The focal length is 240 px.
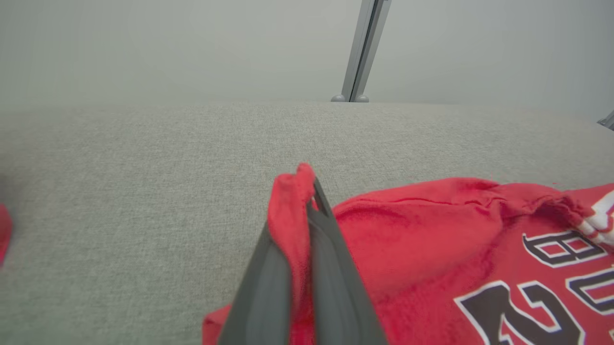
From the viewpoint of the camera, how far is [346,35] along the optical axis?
539mm

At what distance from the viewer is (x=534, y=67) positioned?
0.663 metres

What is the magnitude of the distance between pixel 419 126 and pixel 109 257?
33.0cm

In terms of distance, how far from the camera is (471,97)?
27.88 inches

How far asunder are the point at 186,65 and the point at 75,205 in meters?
0.460

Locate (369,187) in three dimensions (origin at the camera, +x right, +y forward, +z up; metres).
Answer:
(0.053, 0.201, -0.018)

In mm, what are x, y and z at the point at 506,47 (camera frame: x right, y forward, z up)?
(539, 611, 324)

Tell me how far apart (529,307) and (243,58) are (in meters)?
0.596

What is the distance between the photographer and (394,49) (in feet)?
1.900

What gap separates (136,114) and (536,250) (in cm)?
40.8

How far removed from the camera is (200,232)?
157mm

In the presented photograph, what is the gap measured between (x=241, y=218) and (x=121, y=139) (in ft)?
0.535

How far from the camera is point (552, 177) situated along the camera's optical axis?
24.1 cm

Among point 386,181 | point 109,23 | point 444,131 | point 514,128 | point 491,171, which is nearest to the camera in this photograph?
point 386,181

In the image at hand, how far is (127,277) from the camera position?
0.131m

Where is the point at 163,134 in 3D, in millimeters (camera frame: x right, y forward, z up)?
(-148, 239, 33)

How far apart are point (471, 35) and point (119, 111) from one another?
760 mm

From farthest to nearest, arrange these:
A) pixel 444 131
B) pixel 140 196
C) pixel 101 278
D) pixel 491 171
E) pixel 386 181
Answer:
1. pixel 444 131
2. pixel 491 171
3. pixel 386 181
4. pixel 140 196
5. pixel 101 278

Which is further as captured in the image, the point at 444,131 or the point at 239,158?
the point at 444,131

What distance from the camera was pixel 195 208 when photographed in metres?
0.170

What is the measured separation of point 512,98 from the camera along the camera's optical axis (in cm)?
73.1

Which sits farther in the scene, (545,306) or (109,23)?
(109,23)

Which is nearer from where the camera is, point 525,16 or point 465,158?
point 465,158
